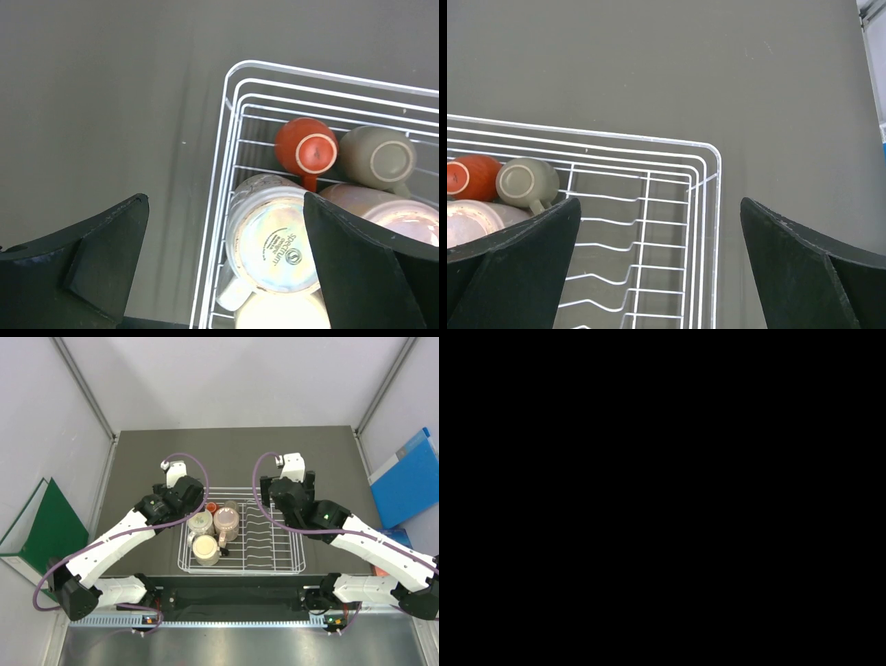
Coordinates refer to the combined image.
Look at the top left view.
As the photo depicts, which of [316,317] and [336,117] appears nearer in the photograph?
[316,317]

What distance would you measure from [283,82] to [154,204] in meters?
0.220

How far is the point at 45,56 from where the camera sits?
0.334 m

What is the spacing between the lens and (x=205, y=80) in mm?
330

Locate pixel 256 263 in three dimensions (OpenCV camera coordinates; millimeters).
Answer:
(24, 72, 196)

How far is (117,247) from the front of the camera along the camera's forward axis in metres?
0.109

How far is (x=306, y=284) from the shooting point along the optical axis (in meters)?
0.197

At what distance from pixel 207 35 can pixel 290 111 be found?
0.139 m

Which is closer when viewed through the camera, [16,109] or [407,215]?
[407,215]

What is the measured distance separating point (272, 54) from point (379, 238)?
0.964ft

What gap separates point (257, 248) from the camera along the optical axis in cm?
19.6

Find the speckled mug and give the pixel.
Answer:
(274,243)

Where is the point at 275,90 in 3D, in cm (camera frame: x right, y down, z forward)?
(6.4, -9.1, 32.9)

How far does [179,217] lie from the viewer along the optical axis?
332 mm

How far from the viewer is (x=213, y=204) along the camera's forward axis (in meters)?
0.331

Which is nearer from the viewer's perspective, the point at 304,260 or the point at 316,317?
the point at 304,260

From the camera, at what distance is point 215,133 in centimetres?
33.0

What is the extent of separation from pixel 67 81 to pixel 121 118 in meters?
0.084
